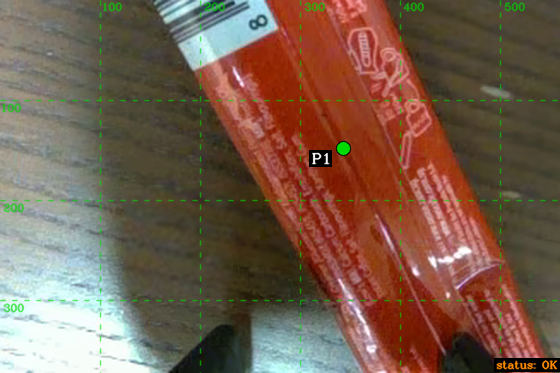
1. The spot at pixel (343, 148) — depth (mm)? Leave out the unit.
82
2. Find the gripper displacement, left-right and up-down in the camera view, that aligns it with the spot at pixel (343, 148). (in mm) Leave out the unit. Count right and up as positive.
+0, +38
